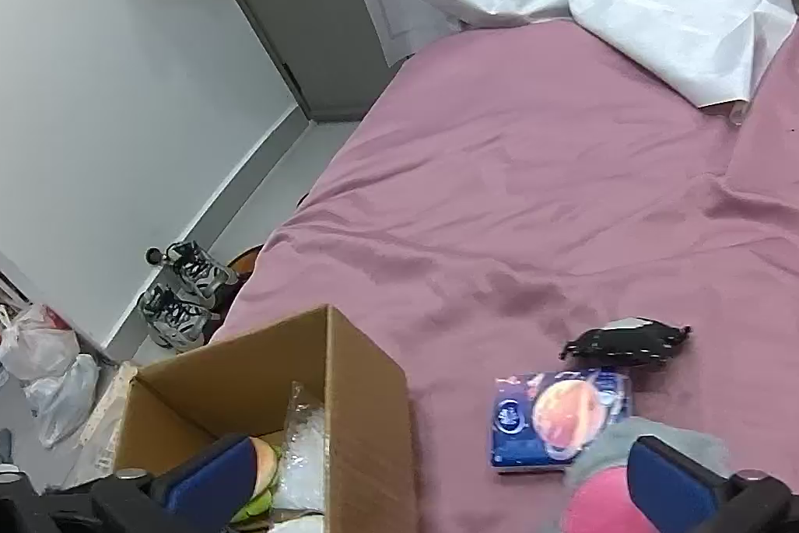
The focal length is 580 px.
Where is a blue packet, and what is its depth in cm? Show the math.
Location: (547, 416)
Endpoints: (492, 425), (629, 414)
Size in pixels = √((629 - 492)² + (425 - 414)²) = 137 px
Physical size ≈ 7.0 cm
Depth = focal length · physical size / size in pixels = 580 · 7.0 / 137 = 29.6 cm
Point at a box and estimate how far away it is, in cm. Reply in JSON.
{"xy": [201, 395], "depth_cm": 33.5}
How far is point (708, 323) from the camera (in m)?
0.294
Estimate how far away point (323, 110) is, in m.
1.619
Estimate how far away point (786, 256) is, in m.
0.297
